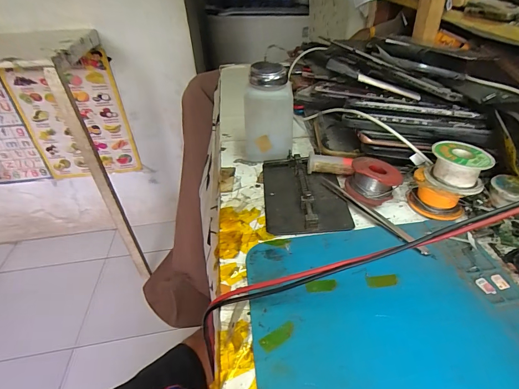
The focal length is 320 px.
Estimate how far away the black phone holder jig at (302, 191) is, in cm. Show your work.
Edges: (264, 211), (350, 211)
Physical size across the view ≈ 8.7 cm
Apparent size = 350 − 264 = 86 px
Distance from the camera = focal length × physical size ÷ apparent size = 320 × 8.7 ÷ 86 = 32.4 cm
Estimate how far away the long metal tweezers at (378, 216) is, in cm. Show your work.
Edges: (320, 177), (429, 254)
Physical size across the view ≈ 12.5 cm
Apparent size = √((429 − 320)² + (254 − 177)²) = 133 px
Distance from the camera = focal length × physical size ÷ apparent size = 320 × 12.5 ÷ 133 = 30.1 cm
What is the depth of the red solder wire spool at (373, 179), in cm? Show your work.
Edges: (353, 158), (401, 184)
Physical size across the view ≈ 5.4 cm
Apparent size = √((401 − 353)² + (184 − 158)²) = 55 px
Distance from the camera = focal length × physical size ÷ apparent size = 320 × 5.4 ÷ 55 = 31.4 cm
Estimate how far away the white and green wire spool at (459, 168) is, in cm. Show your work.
Edges: (432, 166), (494, 166)
Physical size across the view ≈ 5.8 cm
Apparent size = 494 − 432 = 62 px
Distance from the camera = focal length × physical size ÷ apparent size = 320 × 5.8 ÷ 62 = 29.9 cm
